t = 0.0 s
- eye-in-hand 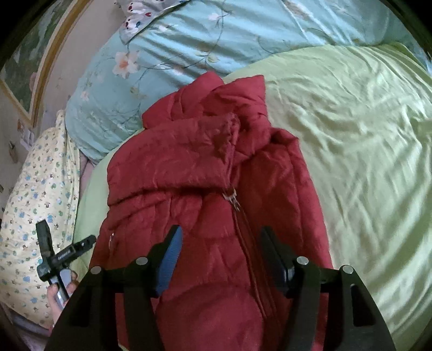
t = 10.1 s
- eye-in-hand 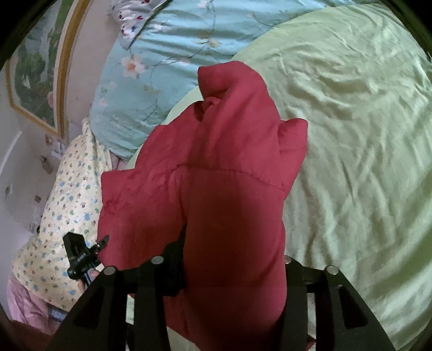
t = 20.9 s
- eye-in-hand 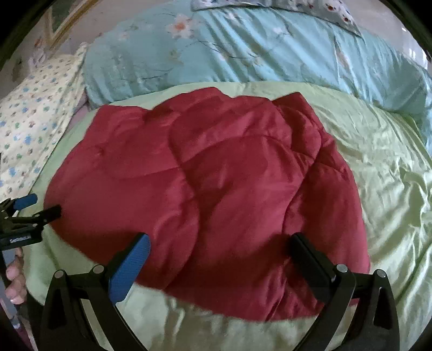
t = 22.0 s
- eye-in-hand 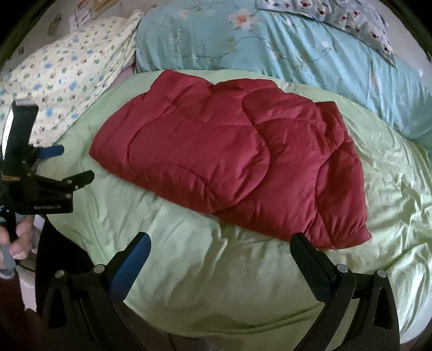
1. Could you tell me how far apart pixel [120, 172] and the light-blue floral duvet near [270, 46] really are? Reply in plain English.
The light-blue floral duvet near [270, 46] lies at a distance from pixel [120, 172] of about 60.8 cm.
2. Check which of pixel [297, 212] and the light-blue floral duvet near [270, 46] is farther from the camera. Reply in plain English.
Between pixel [297, 212] and the light-blue floral duvet near [270, 46], the more distant from the lens is the light-blue floral duvet near [270, 46].
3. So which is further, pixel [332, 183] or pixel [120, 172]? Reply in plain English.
Between pixel [120, 172] and pixel [332, 183], the one that lies farther from the camera is pixel [120, 172].
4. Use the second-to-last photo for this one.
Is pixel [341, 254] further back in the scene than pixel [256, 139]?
No.
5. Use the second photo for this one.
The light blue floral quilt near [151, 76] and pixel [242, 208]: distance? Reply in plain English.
From the light blue floral quilt near [151, 76] to pixel [242, 208] it is 55.9 cm.
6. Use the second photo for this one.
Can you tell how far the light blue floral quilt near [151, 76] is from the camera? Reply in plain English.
The distance between the lens and the light blue floral quilt near [151, 76] is 43.3 cm.
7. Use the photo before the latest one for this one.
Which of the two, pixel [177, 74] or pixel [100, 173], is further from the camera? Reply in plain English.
Comparing pixel [177, 74] with pixel [100, 173], the object at greater depth is pixel [177, 74].
